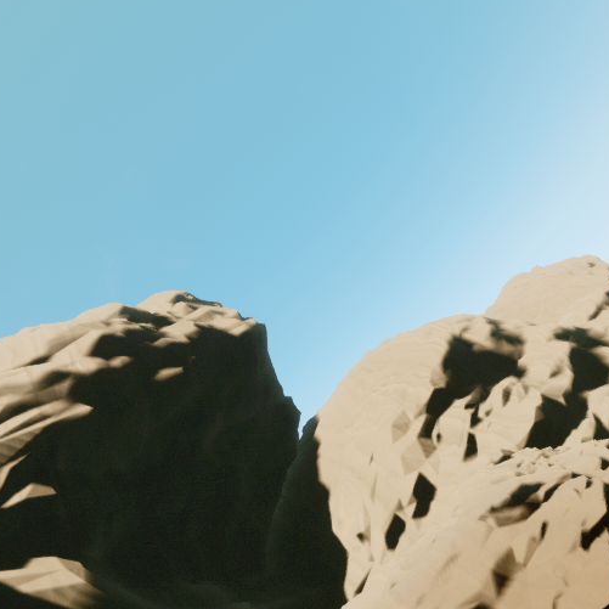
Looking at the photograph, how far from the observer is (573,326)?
2697 centimetres

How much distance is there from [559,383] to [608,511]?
12.8 metres

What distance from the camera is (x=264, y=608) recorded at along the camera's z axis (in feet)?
55.3

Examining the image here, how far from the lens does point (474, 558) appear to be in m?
10.4

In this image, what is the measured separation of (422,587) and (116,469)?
740 inches

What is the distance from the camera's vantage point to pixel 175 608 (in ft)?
50.1

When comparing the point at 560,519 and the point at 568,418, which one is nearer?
the point at 560,519

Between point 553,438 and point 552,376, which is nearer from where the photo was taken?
point 553,438

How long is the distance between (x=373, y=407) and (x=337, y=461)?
12.3 ft

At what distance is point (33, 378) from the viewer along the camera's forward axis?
22829mm

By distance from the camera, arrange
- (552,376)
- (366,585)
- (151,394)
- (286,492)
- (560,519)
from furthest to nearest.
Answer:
(151,394)
(286,492)
(552,376)
(366,585)
(560,519)

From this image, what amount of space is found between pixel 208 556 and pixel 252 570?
8.33 feet

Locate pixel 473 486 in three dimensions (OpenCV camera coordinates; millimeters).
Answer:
(6079, 6602, 13628)

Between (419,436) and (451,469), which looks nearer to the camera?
(451,469)

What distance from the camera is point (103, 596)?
13.9 metres

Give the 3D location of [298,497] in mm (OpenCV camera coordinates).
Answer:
(-354, 11657, 22898)

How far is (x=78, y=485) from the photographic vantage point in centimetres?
1925

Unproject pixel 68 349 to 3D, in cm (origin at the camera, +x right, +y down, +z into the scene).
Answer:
(-1645, 325, 2742)

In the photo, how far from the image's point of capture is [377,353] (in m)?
26.5

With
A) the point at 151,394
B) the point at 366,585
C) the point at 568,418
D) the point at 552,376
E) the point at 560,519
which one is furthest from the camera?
the point at 151,394

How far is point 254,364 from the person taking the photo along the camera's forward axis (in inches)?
1428

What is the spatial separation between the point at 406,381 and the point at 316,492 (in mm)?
8304

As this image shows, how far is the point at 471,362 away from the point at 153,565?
1987 centimetres
